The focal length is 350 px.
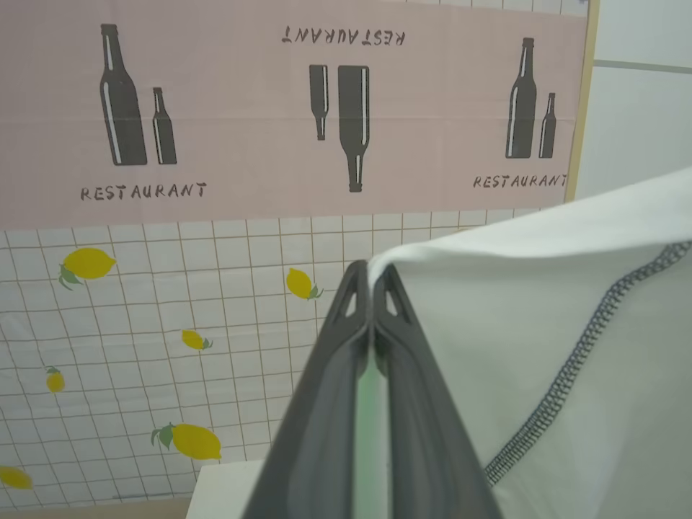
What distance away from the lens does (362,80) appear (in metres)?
0.50

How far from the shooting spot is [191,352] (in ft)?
1.96

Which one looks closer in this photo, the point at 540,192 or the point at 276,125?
the point at 276,125

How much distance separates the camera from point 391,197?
559 mm

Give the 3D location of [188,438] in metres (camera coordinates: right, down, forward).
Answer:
(-0.287, 0.327, 0.653)

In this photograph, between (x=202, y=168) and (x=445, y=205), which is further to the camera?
(x=445, y=205)

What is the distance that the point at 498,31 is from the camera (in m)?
0.50

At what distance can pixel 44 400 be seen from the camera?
59.6cm

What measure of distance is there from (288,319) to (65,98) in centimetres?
44.5

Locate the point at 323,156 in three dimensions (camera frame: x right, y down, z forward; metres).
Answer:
(-0.034, -0.157, 0.526)

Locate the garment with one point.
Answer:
[617, 374]

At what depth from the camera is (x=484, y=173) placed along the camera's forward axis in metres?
0.57

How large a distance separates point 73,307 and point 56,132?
261 millimetres

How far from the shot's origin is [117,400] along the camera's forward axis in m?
0.61

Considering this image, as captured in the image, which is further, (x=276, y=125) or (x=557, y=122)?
(x=557, y=122)

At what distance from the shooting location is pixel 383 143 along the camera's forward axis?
20.97 inches

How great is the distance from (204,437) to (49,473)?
298 millimetres

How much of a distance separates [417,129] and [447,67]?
100 millimetres
